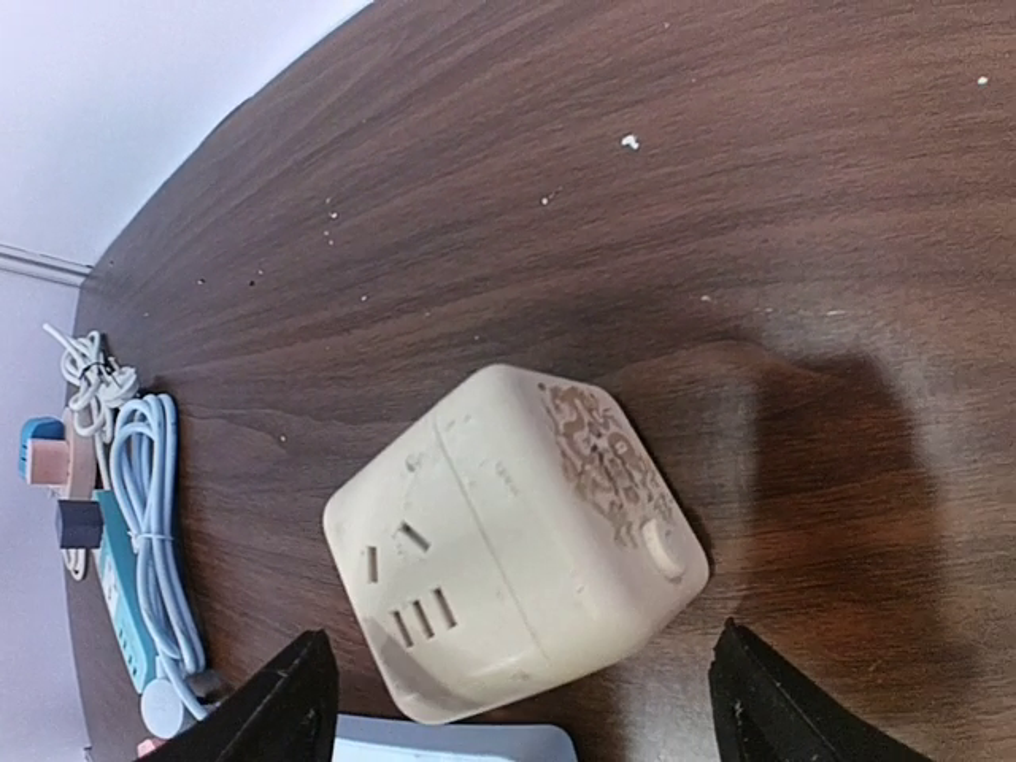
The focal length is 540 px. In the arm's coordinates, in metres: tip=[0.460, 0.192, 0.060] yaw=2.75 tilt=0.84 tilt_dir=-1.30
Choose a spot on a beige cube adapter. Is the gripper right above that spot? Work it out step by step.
Beige cube adapter: pixel (513, 546)
Spot straight below the gripper: (524, 665)
Offset right in the image ≈ 0.008 m, after correcting for the viewing angle (in raw pixels, the point is left of the landing spot)
Offset up in the image ≈ 0.025 m
Image right, in the arm's axes = (cos(yaw), sin(yaw)) = (cos(2.75), sin(2.75)) = (-0.924, 0.382)
Image up, in the arm's axes = (-sin(yaw), cos(yaw)) = (-0.382, -0.924)
Move = offset right × image right + offset up × image up = 0.008 × (-0.924, 0.382) + 0.025 × (-0.382, -0.924) = (-0.017, -0.020) m
New position = tip + move = (0.460, 0.192) + (-0.017, -0.020) = (0.443, 0.172) m
Length of the move = √((-0.017)² + (-0.020)²) = 0.026 m
Lined up (within 0.02 m)? 0.026 ≥ 0.02, so no
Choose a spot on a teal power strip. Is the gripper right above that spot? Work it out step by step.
Teal power strip: pixel (115, 559)
Spot straight below the gripper: (524, 665)
Offset right in the image ≈ -0.336 m
Offset up in the image ≈ -0.024 m, after correcting for the viewing angle (in raw pixels, the point is above the landing spot)
Image right, in the arm's axes = (cos(yaw), sin(yaw)) = (cos(2.75), sin(2.75)) = (-0.924, 0.382)
Image up, in the arm's axes = (-sin(yaw), cos(yaw)) = (-0.382, -0.924)
Move = offset right × image right + offset up × image up = -0.336 × (-0.924, 0.382) + (-0.024) × (-0.382, -0.924) = (0.320, -0.106) m
New position = tip + move = (0.460, 0.192) + (0.320, -0.106) = (0.780, 0.086) m
Length of the move = √(0.320² + (-0.106)²) = 0.337 m
Lined up (within 0.02 m)? 0.337 ≥ 0.02, so no
